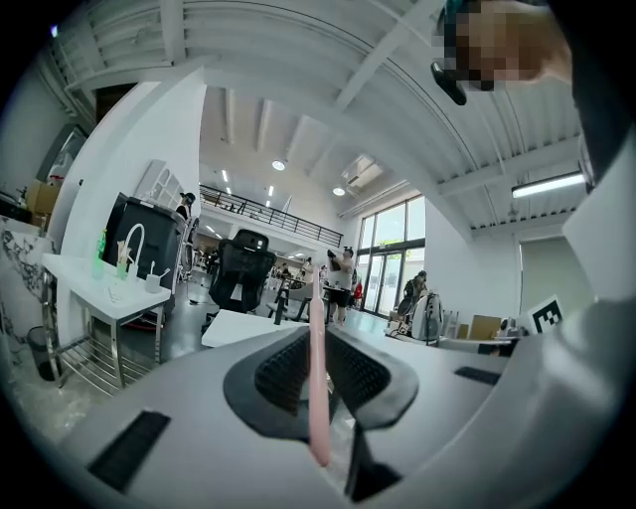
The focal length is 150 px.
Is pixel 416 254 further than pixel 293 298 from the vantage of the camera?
Yes

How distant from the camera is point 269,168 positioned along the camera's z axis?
5.751 m

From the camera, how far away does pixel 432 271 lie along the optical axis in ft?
10.566

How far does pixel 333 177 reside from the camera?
6042 mm

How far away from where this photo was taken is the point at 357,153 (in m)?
4.654

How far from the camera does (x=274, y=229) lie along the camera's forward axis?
19.573ft

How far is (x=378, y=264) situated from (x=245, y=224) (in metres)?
5.416

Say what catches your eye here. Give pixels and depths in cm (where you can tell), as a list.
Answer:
- white slab [242, 327]: 65.8 cm
- pink handle [318, 382]

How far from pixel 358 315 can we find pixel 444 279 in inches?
109.73

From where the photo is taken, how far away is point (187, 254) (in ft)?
6.116

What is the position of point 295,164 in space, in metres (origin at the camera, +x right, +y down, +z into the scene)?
(-0.902, -3.891, 5.945)

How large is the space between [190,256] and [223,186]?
520.6 centimetres

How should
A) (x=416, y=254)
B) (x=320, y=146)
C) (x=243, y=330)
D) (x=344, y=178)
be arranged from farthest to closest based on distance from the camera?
1. (x=344, y=178)
2. (x=320, y=146)
3. (x=416, y=254)
4. (x=243, y=330)

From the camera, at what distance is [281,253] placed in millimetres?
6954

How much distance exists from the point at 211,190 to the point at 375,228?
7104mm

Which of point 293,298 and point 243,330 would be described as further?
point 293,298

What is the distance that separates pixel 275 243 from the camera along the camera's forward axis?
6.464m

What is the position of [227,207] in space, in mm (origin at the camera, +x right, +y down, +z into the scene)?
(-3639, -1887, 5443)
